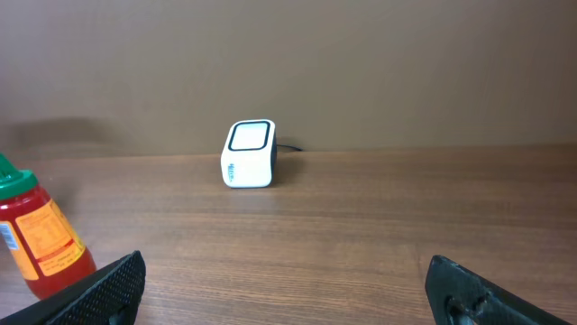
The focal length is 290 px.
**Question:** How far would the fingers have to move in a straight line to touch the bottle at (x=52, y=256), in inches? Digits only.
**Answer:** 12.8

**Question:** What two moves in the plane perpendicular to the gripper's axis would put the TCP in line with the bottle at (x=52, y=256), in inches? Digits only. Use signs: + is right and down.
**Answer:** (-9.6, 5.7)

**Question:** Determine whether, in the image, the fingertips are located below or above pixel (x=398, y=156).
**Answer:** below

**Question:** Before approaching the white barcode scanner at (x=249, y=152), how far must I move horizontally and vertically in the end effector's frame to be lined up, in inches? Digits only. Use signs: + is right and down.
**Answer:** (-2.6, 5.0)

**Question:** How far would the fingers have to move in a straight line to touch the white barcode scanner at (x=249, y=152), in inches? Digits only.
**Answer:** 16.7

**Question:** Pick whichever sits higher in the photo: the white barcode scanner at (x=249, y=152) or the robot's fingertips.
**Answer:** the white barcode scanner at (x=249, y=152)

